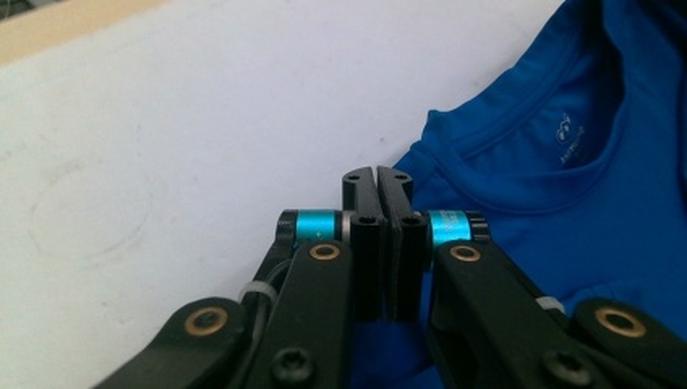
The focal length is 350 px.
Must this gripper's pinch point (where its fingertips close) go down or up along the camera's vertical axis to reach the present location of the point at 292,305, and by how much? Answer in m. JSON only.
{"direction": "down", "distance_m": 0.017}

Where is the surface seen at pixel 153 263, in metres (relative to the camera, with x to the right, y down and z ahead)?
(-0.079, 0.028, 0.145)

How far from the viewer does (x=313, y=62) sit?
0.215 meters

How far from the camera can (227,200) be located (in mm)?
162

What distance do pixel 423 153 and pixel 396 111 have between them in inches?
1.73

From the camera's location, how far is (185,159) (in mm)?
172

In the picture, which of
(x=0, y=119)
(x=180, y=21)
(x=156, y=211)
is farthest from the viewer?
(x=180, y=21)

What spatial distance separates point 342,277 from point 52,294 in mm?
134

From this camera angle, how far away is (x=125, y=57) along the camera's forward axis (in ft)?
0.682

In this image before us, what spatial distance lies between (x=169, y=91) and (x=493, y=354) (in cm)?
20.4

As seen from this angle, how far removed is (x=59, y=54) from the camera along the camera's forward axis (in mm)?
206

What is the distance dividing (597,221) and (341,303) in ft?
0.516

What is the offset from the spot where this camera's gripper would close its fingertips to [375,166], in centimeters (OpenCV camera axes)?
(0.6, -1.6, 6.6)

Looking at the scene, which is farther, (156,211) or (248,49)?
(248,49)

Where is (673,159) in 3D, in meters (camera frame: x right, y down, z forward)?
(0.169, -0.018, 0.180)

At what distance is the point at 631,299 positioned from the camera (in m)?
0.138

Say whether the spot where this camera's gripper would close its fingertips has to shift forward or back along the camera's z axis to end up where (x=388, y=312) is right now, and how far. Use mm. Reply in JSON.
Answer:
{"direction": "back", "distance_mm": 19}

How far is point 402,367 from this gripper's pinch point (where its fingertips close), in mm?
55

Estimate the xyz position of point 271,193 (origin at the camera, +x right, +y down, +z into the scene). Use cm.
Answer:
(-3.4, 0.0, 16.5)

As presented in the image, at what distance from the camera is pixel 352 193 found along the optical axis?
108mm

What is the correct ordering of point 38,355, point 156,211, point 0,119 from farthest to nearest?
point 0,119, point 156,211, point 38,355

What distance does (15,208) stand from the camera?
154 millimetres

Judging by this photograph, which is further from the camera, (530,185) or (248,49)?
(248,49)

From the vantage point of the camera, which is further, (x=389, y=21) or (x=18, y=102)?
(x=389, y=21)

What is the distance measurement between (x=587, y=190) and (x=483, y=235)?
0.116 metres

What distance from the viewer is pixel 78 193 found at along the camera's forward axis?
15.9 cm

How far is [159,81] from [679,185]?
0.282 m
